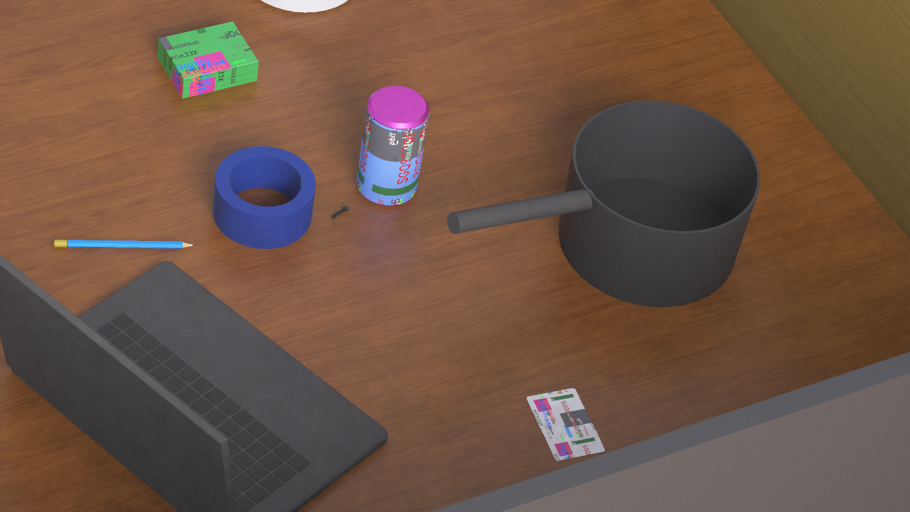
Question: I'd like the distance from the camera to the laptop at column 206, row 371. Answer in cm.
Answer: 253 cm

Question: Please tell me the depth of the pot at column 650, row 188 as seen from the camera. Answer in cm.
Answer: 281 cm

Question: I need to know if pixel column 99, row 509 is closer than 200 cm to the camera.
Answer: nope

